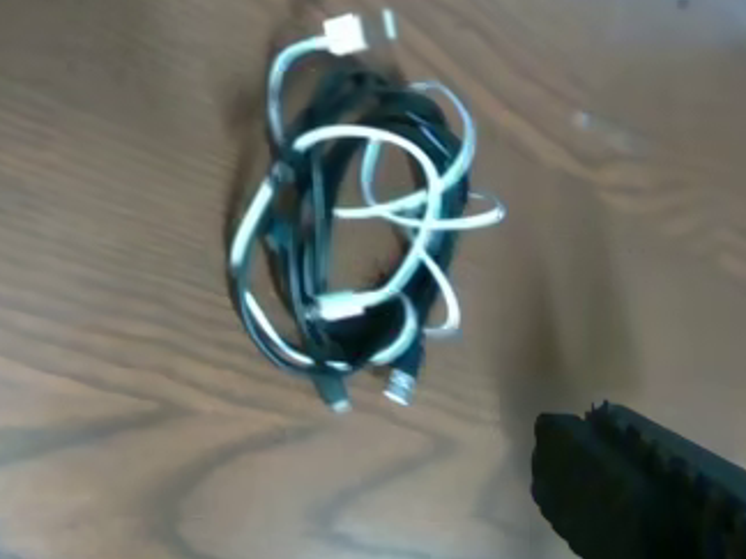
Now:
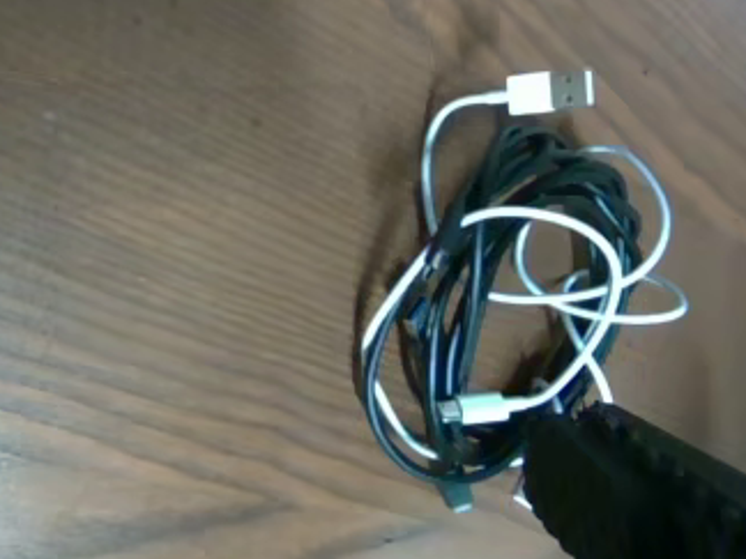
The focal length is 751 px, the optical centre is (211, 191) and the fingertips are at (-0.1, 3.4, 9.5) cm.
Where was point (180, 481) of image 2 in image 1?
[84, 392]
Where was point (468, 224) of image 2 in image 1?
[303, 147]
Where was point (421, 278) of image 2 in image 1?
[274, 200]
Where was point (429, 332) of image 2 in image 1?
[286, 245]
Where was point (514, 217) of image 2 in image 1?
[342, 137]
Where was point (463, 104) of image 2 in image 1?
[296, 52]
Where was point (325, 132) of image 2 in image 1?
[181, 82]
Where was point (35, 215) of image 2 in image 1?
out of view
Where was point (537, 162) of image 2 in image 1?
[359, 95]
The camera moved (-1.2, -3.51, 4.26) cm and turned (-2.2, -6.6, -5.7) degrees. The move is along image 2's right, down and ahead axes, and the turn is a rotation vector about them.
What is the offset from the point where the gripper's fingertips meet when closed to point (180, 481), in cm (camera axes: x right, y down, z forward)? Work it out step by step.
In image 1: (84, 392)
Lens distortion: small
Corrected for the turn = (84, 392) rotated by (2.2, 6.6, 5.7) degrees = (155, 350)
Parallax in y = 350 - 481 = -131 px
Pixels from centre = 350 - 191 = 159 px
Depth = (focal length * move down - pixels from centre * move ahead) / parallax = (751 * (-3.51) - 159 * 4.26) / (-131) = (-2636.01 - 677.34) / (-131) = -3313.35 / (-131) = 25.3 cm
Right of the camera = (x - centre x) * depth / focal length = (180 - 211) * 25.3 / 751 = -1.0 cm
Down from the camera = (y - centre y) * depth / focal length = (481 - 191) * 25.3 / 751 = 9.8 cm
Offset = (right, down, depth) - fingertips = (-1.0, 9.8, 25.3) - (-0.1, 3.4, 9.5) = (-0.9, 6.4, 15.8) cm
Would closing now pinch that exact spot? no
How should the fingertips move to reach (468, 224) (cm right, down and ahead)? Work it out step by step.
In image 1: (303, 147)
Lens distortion: small
Corrected for the turn = (303, 147) rotated by (2.2, 6.6, 5.7) degrees = (398, 131)
Parallax in y = 131 - 224 = -93 px
Pixels from centre = 131 - 191 = -60 px
Depth = (focal length * move down - pixels from centre * move ahead) / parallax = (751 * (-3.51) - (-60) * 4.26) / (-93) = (-2636.01 - (-255.6)) / (-93) = -2380.41 / (-93) = 25.6 cm
Right of the camera = (x - centre x) * depth / focal length = (468 - 211) * 25.6 / 751 = 8.8 cm
Down from the camera = (y - centre y) * depth / focal length = (224 - 191) * 25.6 / 751 = 1.1 cm
Offset = (right, down, depth) - fingertips = (8.8, 1.1, 25.6) - (-0.1, 3.4, 9.5) = (8.9, -2.3, 16.1) cm
Would closing now pinch that exact spot? no
